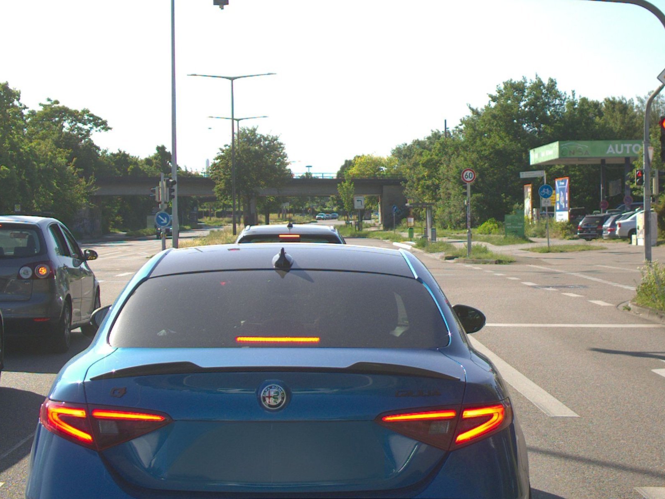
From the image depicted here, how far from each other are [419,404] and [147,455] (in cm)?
90

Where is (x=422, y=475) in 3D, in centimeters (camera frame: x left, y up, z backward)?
(-29, -73, -462)

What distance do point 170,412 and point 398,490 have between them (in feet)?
2.56

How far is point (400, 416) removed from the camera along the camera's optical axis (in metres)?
4.58

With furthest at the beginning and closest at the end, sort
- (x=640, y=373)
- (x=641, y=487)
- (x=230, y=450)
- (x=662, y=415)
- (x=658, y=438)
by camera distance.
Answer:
(x=640, y=373) → (x=662, y=415) → (x=658, y=438) → (x=641, y=487) → (x=230, y=450)

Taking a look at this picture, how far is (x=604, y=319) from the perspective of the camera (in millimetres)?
22479

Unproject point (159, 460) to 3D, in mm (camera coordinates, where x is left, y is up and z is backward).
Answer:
(556, -674, -4591)

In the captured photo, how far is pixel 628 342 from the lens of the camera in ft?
61.0

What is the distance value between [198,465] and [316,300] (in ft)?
3.06

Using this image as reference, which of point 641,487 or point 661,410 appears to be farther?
point 661,410

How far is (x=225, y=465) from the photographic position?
450 cm

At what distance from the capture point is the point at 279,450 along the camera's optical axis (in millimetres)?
4582

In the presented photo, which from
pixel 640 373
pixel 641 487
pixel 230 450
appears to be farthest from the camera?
pixel 640 373

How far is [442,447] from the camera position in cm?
457

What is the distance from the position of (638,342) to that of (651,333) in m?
1.53

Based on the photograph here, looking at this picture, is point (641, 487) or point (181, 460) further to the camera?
point (641, 487)

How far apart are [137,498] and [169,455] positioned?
173 millimetres

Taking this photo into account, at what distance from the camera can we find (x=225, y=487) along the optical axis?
180 inches

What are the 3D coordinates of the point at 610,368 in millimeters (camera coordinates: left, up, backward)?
(-2992, -1266, -15310)

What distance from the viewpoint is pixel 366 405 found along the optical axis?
4.61 meters

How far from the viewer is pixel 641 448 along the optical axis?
9.84 m

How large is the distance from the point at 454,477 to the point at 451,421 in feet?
0.59

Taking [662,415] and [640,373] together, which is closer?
[662,415]
